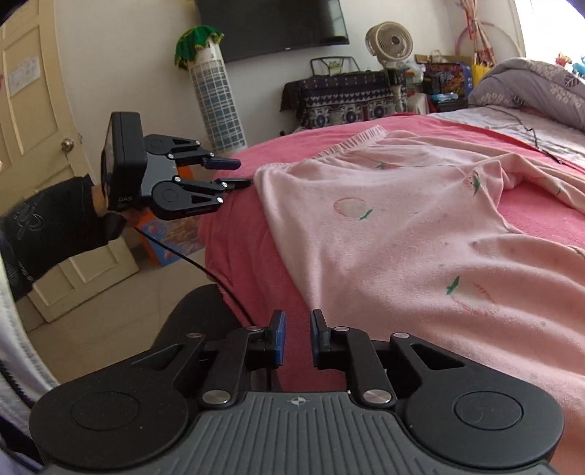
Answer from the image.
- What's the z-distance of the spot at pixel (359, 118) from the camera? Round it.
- Around 1.4 m
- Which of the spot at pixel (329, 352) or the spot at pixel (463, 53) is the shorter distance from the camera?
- The spot at pixel (329, 352)
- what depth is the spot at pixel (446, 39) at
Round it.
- Around 1.7 m
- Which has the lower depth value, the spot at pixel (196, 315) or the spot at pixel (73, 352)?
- The spot at pixel (196, 315)
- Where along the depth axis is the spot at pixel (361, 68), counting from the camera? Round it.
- Around 1.5 m
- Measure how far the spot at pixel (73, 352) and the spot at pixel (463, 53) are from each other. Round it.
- Around 3.6 m
